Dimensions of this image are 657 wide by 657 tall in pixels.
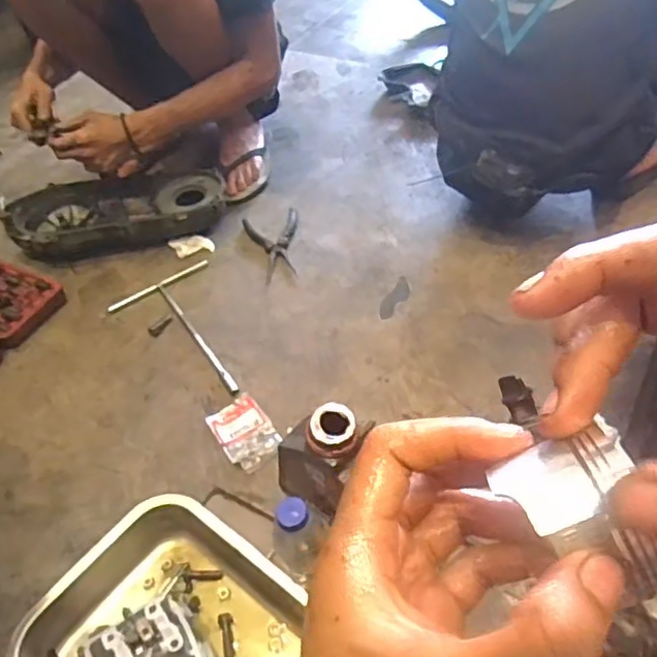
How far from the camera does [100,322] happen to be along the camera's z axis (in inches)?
43.85

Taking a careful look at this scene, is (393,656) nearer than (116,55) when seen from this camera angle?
Yes

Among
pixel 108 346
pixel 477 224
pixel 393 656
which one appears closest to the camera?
pixel 393 656

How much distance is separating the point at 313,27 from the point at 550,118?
1.194 meters

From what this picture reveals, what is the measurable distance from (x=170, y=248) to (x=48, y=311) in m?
0.254

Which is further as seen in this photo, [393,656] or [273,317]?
[273,317]

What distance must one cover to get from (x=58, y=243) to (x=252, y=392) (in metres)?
0.523

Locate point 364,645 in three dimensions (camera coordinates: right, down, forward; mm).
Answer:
(9, 84, 168)

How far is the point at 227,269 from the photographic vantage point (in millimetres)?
1181

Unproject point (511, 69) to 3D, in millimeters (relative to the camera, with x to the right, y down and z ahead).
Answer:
(294, -415, 1014)

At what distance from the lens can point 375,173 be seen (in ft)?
4.481

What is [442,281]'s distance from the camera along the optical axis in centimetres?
110.3

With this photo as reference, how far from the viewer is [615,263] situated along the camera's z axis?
0.166 metres

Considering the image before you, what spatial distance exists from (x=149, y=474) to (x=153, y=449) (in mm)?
42

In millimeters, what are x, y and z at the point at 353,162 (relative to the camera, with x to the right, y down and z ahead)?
(56, -367, 1398)

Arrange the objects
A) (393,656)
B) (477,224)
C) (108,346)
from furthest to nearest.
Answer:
(477,224)
(108,346)
(393,656)

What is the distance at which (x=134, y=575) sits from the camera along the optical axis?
78.4 centimetres

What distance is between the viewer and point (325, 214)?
127.1cm

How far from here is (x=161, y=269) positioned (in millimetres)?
1212

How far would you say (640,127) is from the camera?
1075mm

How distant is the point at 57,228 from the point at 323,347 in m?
0.631

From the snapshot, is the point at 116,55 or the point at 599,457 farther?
the point at 116,55

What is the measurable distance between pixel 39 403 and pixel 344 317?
0.517 m
